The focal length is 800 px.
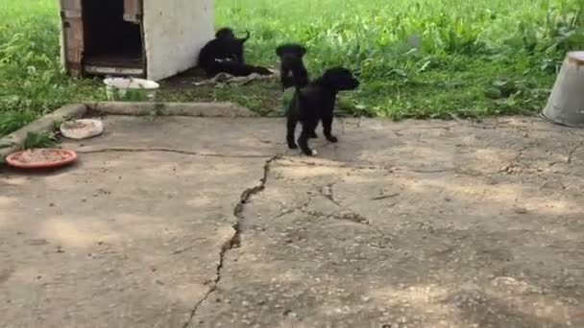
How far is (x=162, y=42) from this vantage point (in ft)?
24.0

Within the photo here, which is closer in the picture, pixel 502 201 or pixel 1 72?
pixel 502 201

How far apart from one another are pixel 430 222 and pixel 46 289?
1.79 metres

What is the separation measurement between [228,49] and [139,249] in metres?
4.35

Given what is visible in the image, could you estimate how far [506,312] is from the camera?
2.93 meters

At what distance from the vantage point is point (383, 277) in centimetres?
322

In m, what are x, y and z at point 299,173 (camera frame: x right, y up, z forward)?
(0.04, -0.05, 4.63)

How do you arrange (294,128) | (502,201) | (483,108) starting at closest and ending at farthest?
(502,201) < (294,128) < (483,108)

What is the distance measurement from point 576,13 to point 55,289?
6.98m

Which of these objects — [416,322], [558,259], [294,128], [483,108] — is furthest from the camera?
[483,108]

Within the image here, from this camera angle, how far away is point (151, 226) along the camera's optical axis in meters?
3.76

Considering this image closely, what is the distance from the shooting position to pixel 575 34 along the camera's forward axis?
7.98 m

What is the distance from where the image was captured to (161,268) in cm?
329

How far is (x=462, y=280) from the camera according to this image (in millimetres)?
3189

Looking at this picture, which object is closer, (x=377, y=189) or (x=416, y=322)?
(x=416, y=322)

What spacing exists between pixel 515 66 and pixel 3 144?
476 centimetres

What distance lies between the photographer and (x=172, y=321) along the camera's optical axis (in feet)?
9.36

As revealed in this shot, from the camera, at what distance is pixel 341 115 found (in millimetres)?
6062

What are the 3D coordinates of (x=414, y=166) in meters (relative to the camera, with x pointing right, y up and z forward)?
(0.74, -0.01, 4.79)

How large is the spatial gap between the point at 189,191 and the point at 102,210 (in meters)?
0.51

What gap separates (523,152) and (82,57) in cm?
418

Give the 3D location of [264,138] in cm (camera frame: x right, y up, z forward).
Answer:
(-19, 17, 545)

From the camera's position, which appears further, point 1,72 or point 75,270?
point 1,72
